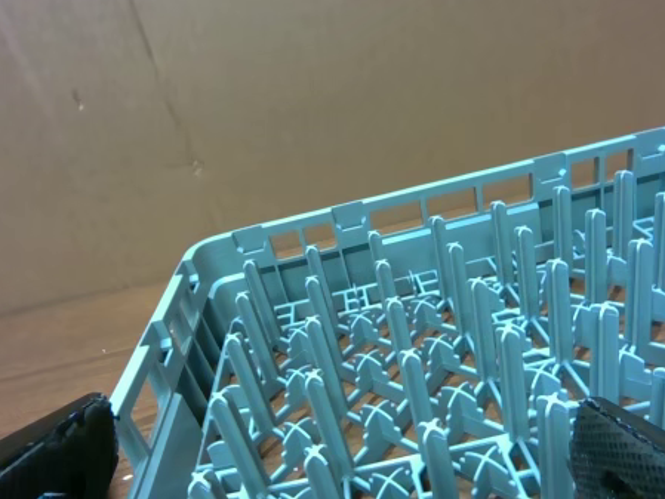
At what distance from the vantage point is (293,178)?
59.5cm

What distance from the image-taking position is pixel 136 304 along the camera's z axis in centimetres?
59.8

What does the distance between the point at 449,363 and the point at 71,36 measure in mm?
514

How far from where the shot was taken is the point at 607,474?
83mm

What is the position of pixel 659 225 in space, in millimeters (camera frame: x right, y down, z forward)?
(252, -18, 361)

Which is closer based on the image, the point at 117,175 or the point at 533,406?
the point at 533,406

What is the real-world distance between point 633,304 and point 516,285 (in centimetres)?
10.3

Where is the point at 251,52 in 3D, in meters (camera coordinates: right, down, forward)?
(-0.090, -0.219, 0.532)

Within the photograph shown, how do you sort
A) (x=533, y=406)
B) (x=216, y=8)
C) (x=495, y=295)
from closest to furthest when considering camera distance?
1. (x=533, y=406)
2. (x=495, y=295)
3. (x=216, y=8)

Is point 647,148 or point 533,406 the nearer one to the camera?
point 533,406

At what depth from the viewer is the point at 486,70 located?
1.783ft

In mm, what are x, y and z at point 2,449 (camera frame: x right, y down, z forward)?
(-48, 29, 71)

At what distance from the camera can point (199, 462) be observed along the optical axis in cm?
31.8

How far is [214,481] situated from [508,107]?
514 mm

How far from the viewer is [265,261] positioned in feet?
1.49

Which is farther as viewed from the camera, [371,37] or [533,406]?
[371,37]

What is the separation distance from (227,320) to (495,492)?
28.0 centimetres

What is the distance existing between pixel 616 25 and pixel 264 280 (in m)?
0.48

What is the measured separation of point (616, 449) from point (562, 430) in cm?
13.8

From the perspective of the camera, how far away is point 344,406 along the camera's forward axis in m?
0.34

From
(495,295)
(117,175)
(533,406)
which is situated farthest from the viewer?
(117,175)

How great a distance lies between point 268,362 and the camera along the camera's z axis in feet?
1.28

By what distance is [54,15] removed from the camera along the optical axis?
51.2cm
